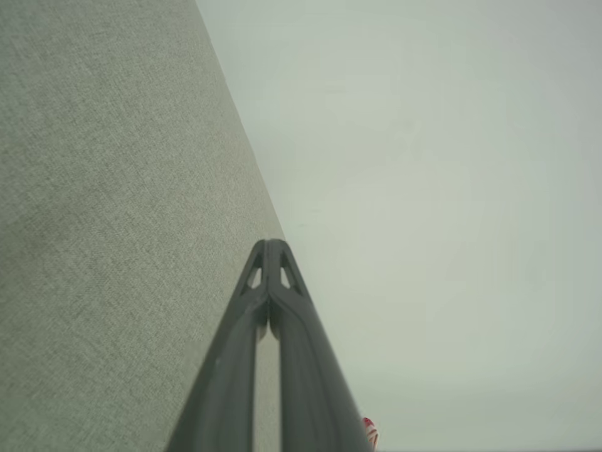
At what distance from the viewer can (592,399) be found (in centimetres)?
77.0

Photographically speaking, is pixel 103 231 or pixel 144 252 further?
pixel 144 252

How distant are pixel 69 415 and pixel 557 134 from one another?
68.0 centimetres

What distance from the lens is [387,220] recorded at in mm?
624

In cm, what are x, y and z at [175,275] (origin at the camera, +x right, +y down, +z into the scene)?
(-7.6, 3.0, 18.2)

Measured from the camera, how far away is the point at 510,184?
0.565m

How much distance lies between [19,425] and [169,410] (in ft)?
0.267

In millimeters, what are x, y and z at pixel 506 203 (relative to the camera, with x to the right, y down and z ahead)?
(361, -40, 579)

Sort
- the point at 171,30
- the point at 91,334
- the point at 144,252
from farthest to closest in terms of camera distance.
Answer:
the point at 171,30 > the point at 144,252 > the point at 91,334

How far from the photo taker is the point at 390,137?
0.565 metres

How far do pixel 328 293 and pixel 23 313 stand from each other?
0.684 metres

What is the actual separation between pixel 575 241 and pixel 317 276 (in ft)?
1.592

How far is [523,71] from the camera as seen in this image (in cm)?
47.9

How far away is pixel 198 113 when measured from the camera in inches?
8.74

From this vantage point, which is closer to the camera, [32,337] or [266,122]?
[32,337]

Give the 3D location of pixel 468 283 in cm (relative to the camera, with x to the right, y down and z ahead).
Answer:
(33.3, 11.4, 65.7)

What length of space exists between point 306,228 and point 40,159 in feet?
1.901

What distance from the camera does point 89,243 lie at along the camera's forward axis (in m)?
0.128

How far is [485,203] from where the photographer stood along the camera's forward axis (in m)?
0.584

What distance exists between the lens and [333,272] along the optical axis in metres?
0.714

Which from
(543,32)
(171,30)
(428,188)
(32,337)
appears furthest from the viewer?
(428,188)

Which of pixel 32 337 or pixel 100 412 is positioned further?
pixel 100 412

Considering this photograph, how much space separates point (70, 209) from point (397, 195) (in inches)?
21.87
